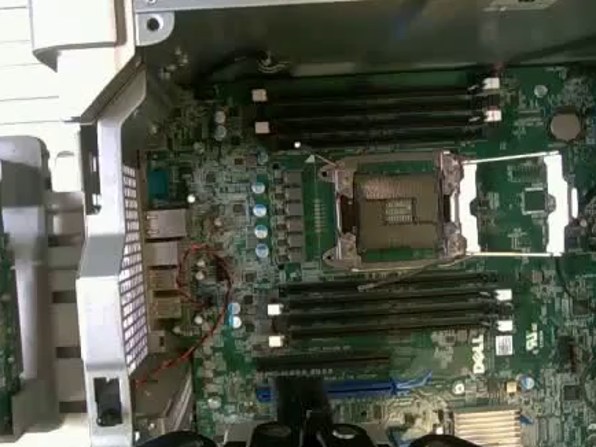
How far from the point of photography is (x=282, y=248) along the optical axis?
1.178ft

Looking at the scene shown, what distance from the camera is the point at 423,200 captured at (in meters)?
0.37

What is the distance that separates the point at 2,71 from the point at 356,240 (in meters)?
0.27

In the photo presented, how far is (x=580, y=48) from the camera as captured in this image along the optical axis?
0.34 metres

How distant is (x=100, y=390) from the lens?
0.671ft

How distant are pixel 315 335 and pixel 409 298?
0.07 meters

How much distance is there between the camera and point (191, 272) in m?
0.35

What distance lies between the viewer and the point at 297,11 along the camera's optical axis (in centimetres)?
22.4

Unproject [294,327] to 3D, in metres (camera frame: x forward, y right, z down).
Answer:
(0.357, -0.003, 0.069)

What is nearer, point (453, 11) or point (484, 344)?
point (453, 11)

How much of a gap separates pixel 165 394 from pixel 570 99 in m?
0.32

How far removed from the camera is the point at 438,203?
366mm

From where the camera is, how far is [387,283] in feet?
1.20

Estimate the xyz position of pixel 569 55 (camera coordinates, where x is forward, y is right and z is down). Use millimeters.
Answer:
(355, 170, -106)

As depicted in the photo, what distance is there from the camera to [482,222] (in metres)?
0.37

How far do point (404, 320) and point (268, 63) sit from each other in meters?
0.19

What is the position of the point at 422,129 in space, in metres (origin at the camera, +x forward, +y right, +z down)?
(0.364, 0.081, -0.061)

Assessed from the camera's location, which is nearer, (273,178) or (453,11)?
(453,11)

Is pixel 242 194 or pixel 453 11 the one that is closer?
pixel 453 11

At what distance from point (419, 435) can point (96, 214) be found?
0.27m

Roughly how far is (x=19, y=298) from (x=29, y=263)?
2.4cm
